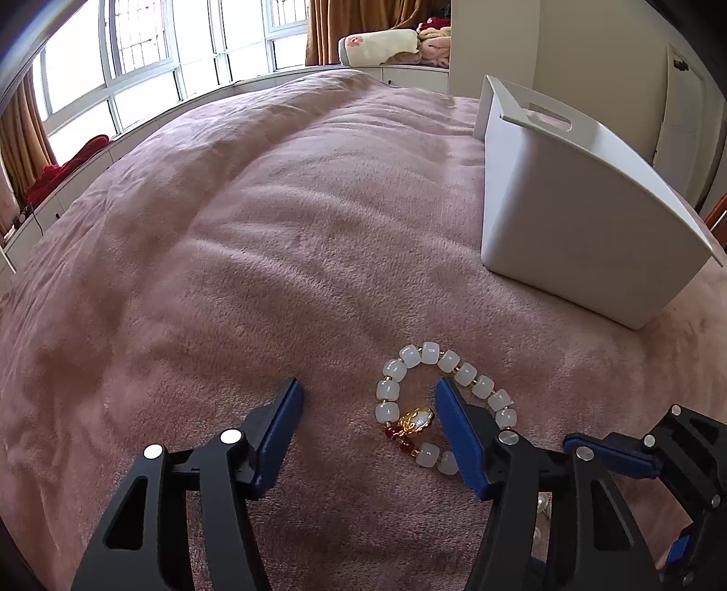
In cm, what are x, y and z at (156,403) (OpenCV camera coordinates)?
(-9.8, 4.2, 9.8)

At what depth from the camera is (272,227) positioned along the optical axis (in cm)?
16.4

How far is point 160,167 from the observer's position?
20.5 centimetres

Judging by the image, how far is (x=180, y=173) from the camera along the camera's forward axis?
199 millimetres

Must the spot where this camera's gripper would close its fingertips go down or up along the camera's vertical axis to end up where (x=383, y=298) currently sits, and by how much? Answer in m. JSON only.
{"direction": "up", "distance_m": 0.043}

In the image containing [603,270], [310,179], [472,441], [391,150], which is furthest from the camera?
[391,150]

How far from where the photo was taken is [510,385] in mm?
121

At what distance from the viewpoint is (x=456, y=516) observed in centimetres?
8.9

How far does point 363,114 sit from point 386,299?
1.053ft

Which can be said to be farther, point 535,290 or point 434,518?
point 535,290

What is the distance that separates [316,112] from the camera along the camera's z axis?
334mm

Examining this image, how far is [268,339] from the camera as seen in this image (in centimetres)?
12.1

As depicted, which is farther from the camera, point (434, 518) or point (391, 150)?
point (391, 150)

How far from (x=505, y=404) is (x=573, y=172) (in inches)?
4.54

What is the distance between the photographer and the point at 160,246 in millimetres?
162

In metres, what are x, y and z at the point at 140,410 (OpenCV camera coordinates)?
(-0.108, 0.046, 0.095)

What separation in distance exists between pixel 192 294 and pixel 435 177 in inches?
8.41

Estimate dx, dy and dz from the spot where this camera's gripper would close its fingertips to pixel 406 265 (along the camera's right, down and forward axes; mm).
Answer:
(23, -62, 27)

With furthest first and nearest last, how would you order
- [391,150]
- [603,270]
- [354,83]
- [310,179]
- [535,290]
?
[354,83]
[391,150]
[310,179]
[535,290]
[603,270]

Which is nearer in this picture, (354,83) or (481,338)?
(481,338)

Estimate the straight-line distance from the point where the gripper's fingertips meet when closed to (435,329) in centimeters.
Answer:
4.4

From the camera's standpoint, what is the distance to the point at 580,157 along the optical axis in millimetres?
83

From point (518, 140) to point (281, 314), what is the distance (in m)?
0.147

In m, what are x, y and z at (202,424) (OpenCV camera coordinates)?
(-0.070, 0.047, 0.097)

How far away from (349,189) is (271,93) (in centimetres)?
39.2

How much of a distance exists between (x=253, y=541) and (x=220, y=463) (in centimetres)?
2.5

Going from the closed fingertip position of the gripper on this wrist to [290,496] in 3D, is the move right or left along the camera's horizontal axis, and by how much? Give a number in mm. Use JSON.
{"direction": "left", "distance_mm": 30}
